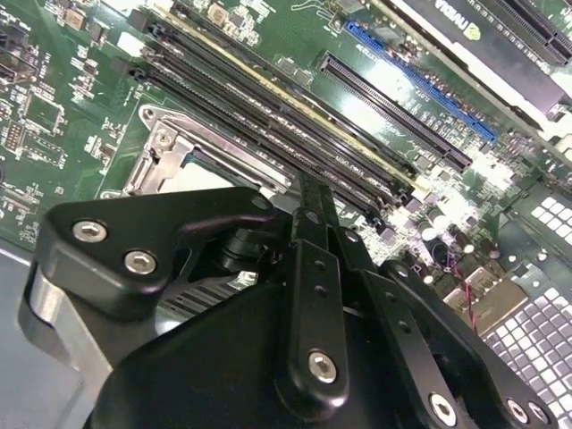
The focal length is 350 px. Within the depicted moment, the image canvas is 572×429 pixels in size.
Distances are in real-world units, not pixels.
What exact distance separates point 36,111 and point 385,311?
7.58 inches

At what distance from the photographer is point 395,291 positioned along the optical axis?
97 millimetres

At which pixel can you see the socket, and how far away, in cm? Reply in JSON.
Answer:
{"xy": [192, 164], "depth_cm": 18.3}

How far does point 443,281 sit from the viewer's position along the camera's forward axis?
0.218 metres

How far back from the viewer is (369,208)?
0.195m

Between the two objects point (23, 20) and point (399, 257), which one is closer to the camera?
point (23, 20)

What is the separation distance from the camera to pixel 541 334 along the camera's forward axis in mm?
169

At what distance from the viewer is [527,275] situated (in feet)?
0.613

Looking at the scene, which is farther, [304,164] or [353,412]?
[304,164]

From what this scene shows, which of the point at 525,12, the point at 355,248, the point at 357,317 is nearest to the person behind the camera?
the point at 357,317

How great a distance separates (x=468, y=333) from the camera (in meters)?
0.098

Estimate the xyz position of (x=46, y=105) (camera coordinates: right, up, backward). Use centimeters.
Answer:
(-12.0, 5.4, -17.7)

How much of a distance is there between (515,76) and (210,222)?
0.096 metres

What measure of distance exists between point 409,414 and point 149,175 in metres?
0.165

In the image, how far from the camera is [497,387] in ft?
0.262

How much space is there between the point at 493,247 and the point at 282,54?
158mm

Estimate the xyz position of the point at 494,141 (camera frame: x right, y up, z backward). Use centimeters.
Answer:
(10.3, 3.5, -17.3)

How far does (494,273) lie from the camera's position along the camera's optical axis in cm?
20.4
